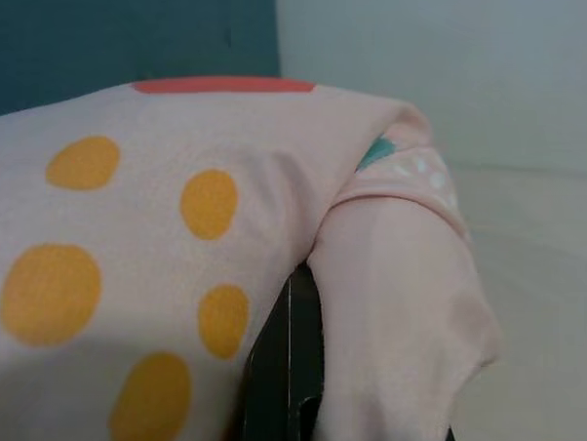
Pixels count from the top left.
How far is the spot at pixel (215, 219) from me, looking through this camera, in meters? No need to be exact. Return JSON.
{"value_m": 0.07}

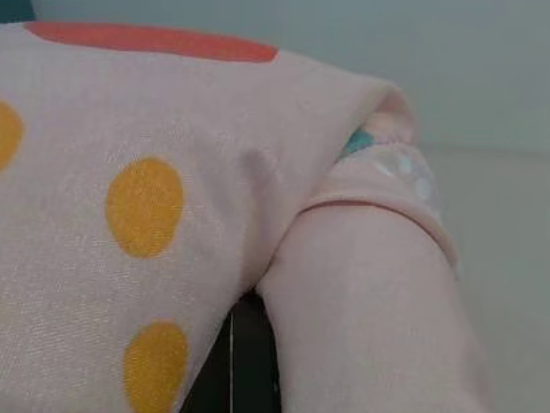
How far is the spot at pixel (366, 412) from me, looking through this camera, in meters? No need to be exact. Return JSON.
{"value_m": 0.06}

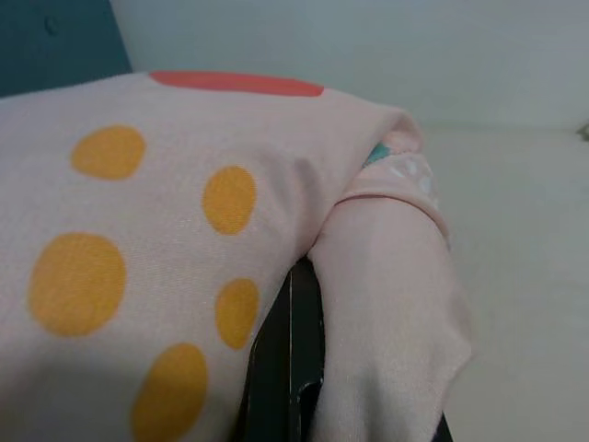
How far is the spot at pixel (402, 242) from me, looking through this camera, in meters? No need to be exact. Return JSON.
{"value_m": 0.08}

